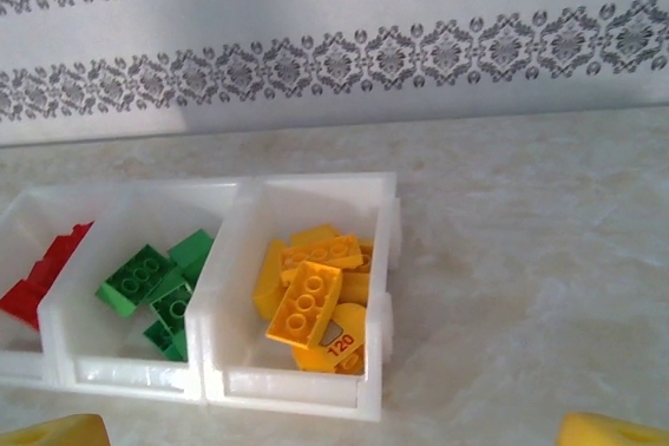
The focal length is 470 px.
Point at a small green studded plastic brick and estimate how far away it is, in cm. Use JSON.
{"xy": [124, 292], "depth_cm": 36.6}
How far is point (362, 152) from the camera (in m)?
0.521
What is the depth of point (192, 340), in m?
0.308
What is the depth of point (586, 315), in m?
0.342
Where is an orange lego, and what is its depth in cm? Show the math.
Location: (305, 310)
Edge pixels: (285, 294), (331, 316)
Apparent span = sqrt((331 - 285)^2 + (316 - 294)^2) = 51 px
Real span ≈ 3.6 cm
Distance from the camera = focal length * real span / apparent span = 470 * 3.6 / 51 = 33.2 cm
